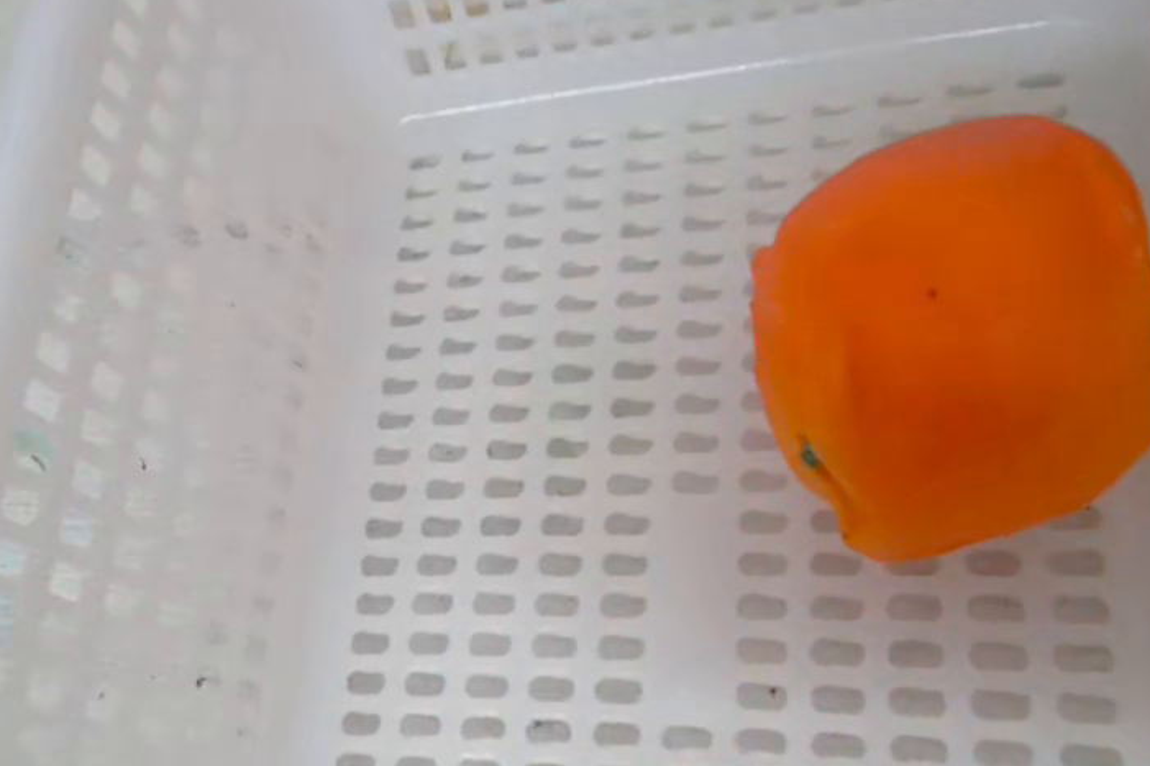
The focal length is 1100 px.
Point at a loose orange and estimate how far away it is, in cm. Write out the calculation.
Location: (955, 338)
Edge pixels: (902, 142), (1024, 530)
Size in the image = √((1024 - 902)² + (530 - 142)²) = 407 px
Real size ≈ 7.1 cm
Depth = focal length · real size / size in the image = 1100 · 7.1 / 407 = 19.2 cm
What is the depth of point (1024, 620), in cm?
23.4
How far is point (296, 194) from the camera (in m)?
0.288
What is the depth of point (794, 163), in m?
0.284
